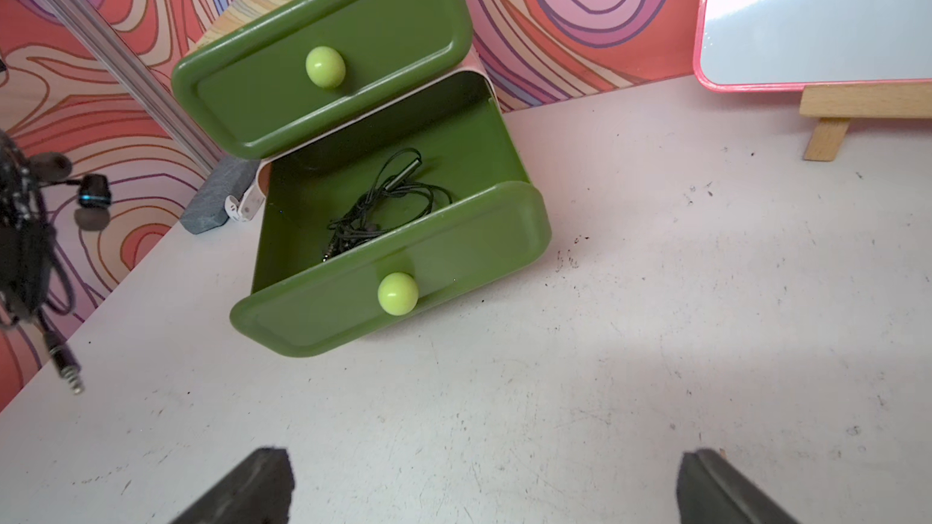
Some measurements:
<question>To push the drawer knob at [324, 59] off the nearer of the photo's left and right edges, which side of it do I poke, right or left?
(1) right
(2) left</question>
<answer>1</answer>
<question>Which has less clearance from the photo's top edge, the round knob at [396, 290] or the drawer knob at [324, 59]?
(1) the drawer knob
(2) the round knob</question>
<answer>1</answer>
